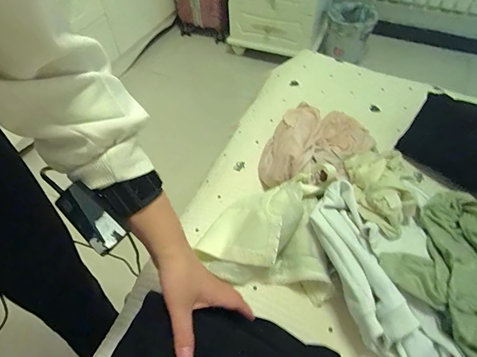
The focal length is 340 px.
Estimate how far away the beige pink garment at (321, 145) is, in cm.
62.2
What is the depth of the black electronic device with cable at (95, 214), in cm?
31.5
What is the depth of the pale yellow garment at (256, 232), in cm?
50.3
